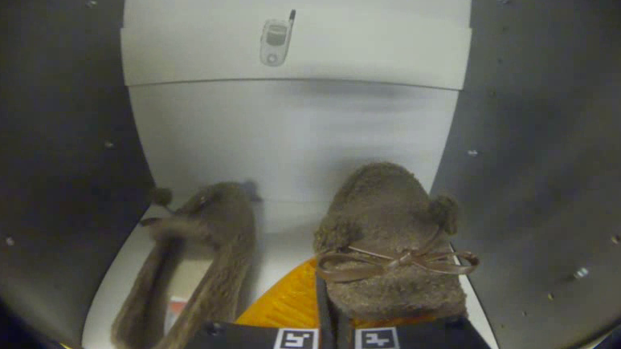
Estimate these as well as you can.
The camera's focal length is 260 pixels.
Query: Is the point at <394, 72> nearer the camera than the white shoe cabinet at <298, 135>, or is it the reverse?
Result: point at <394, 72>
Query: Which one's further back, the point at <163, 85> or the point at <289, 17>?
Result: point at <163, 85>
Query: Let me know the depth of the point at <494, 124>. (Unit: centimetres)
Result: 15.6
